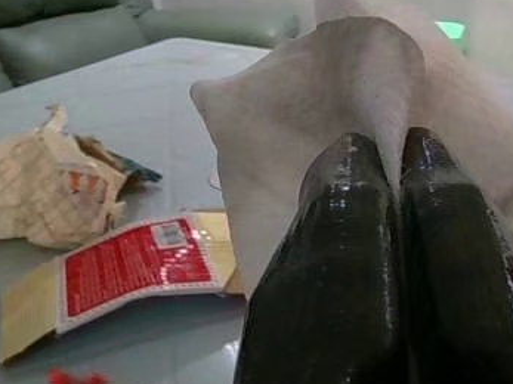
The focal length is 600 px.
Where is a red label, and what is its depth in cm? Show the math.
Pixel: (158, 254)
Endpoints: (64, 282), (199, 247)
Size in pixels = sqrt((199 - 64)**2 + (282 - 247)**2) = 139 px
Actual size ~ 7.6 cm
Depth = focal length * actual size / size in pixels = 600 * 7.6 / 139 = 32.8 cm
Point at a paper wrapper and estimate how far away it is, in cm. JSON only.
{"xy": [376, 73], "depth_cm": 10.3}
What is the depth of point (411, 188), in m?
0.075
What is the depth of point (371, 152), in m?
0.085
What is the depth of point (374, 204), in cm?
7.0
